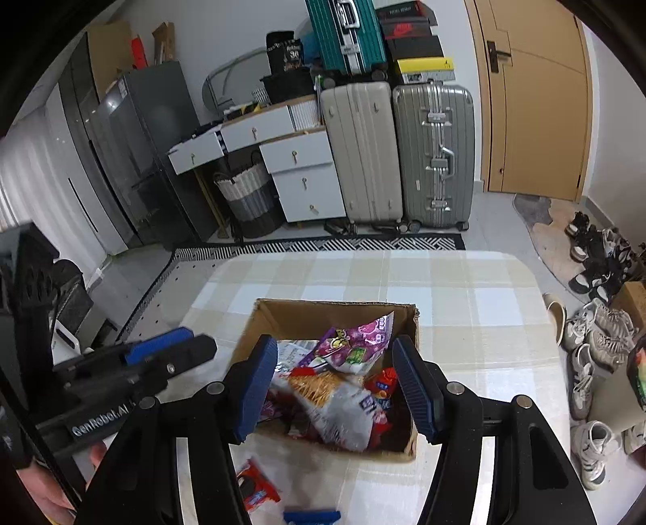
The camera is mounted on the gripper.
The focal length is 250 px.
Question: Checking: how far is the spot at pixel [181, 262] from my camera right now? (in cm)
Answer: Approximately 164.3cm.

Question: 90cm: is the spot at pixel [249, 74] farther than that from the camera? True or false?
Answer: True.

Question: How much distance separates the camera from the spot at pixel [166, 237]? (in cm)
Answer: Approximately 183.5cm.

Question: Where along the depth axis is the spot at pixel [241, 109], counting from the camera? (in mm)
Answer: Approximately 1079mm.

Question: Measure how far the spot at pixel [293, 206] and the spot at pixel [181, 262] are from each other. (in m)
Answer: Approximately 1.004m.

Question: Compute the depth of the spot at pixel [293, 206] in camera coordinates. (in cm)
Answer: Approximately 140.5cm.

